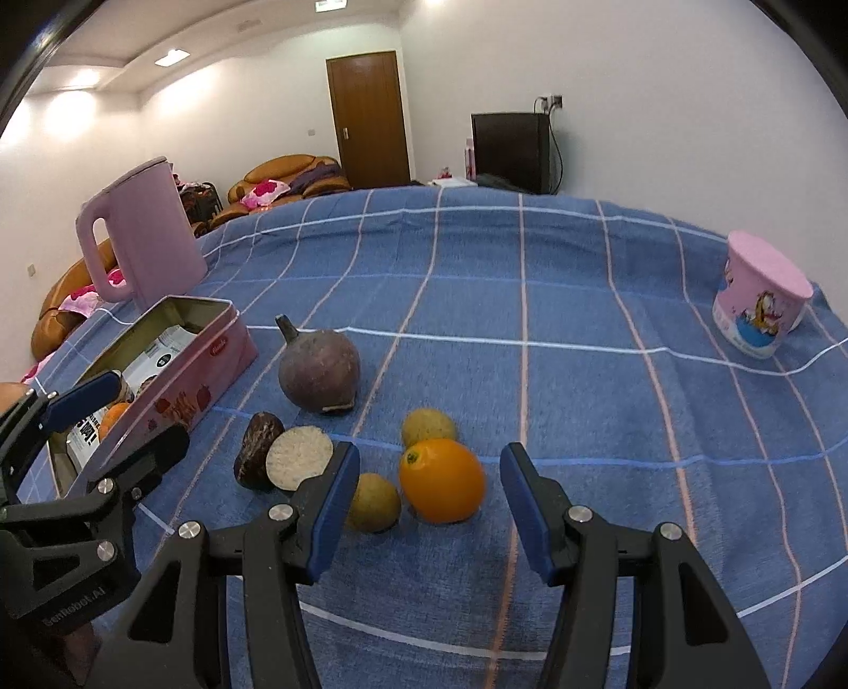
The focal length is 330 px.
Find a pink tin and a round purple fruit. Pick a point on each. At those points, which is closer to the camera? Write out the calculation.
Pink tin: at (211, 365), depth ≈ 19.3 cm
Round purple fruit: at (319, 368), depth ≈ 16.2 cm
Depths: 16.2 < 19.3
Answer: round purple fruit
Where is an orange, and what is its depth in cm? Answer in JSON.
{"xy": [442, 479], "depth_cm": 11.6}
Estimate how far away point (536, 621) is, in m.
0.092
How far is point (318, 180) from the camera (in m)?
2.856
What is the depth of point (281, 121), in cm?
284.2
